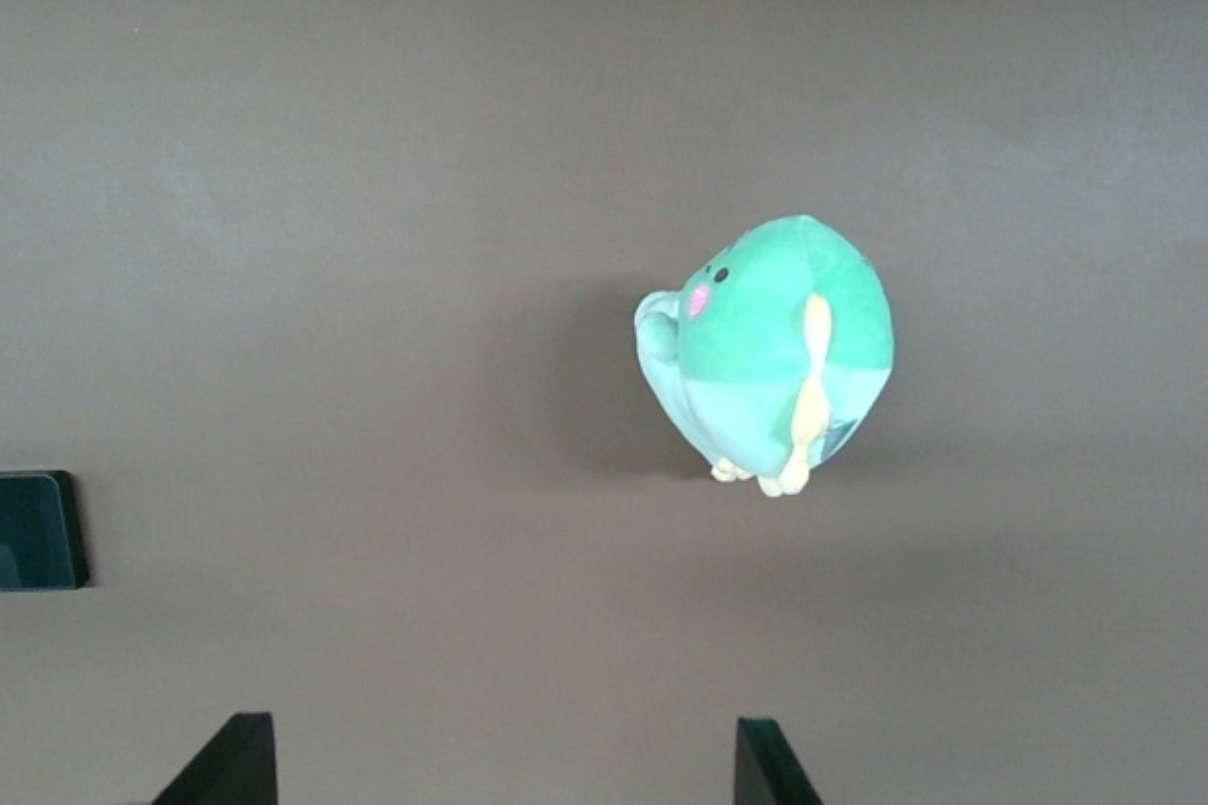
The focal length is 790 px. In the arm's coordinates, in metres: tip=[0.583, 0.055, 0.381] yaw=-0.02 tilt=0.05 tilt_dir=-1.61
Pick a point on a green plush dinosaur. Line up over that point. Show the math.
Green plush dinosaur: pixel (769, 355)
Spot straight below the gripper: (543, 448)
Gap right in the image ≈ 0.108 m
Gap up in the image ≈ 0.069 m
Image right, in the arm's axes = (cos(yaw), sin(yaw)) = (cos(-0.02), sin(-0.02)) = (1.000, -0.020)
Image up, in the arm's axes = (-sin(yaw), cos(yaw)) = (0.020, 1.000)
Move = gap right × image right + gap up × image up = 0.108 × (1.000, -0.020) + 0.069 × (0.020, 1.000) = (0.109, 0.067) m
Target = tip + move = (0.583, 0.055) + (0.109, 0.067) = (0.692, 0.122) m
Length of the move = √(0.109² + 0.067²) = 0.128 m
Lined up to begin with (within 0.02 m)? 0.128 ≥ 0.02, so no
